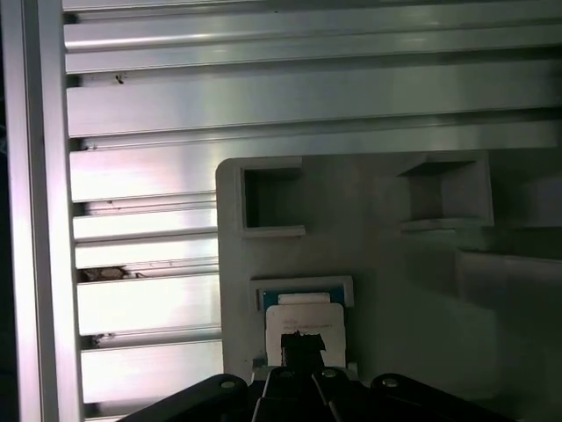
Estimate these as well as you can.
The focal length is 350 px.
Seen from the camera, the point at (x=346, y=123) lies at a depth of 8.5 in.
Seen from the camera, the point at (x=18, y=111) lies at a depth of 8.2 in.
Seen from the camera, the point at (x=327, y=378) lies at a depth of 4.4 in.
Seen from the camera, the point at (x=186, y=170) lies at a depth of 8.3 in.
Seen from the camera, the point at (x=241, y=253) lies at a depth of 8.0 in.
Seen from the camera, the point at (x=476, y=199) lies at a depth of 6.9 in.
